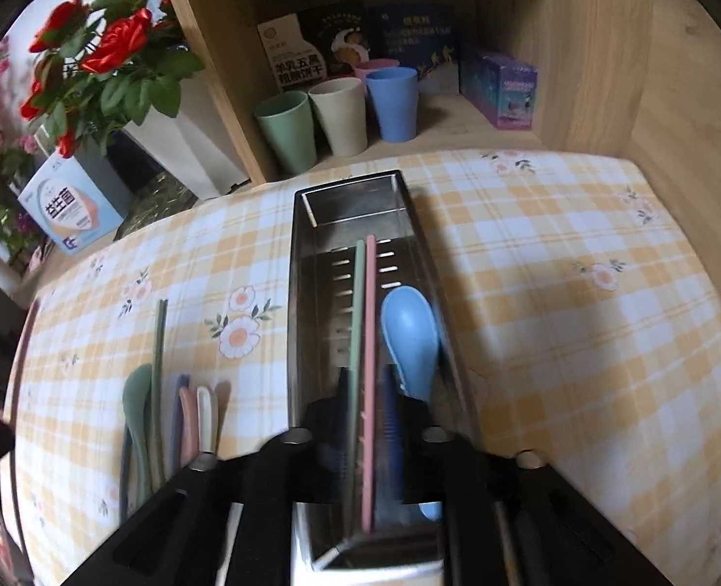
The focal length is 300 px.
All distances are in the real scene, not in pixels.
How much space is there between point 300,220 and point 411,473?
0.214m

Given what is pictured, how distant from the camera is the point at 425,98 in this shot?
489mm

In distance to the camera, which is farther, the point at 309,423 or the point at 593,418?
the point at 593,418

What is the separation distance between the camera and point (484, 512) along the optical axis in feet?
0.149

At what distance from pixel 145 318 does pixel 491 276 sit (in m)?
0.339

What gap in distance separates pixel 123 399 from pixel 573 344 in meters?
0.369

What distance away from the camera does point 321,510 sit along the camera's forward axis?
0.134 metres

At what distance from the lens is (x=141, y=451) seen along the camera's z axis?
6.90 inches

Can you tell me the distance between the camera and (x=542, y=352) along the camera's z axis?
0.180 m

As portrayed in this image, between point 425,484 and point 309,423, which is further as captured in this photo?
point 309,423

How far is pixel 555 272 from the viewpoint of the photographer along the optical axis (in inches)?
8.37

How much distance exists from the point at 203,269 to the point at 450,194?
26.2cm

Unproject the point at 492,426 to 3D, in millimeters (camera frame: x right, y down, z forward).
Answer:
(81, 81, 161)

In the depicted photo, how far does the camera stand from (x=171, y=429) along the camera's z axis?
192 millimetres

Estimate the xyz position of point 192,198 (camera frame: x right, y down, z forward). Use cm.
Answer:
(-27.0, -15.5, 41.8)

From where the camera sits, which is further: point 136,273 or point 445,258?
point 136,273

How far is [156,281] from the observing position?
293mm
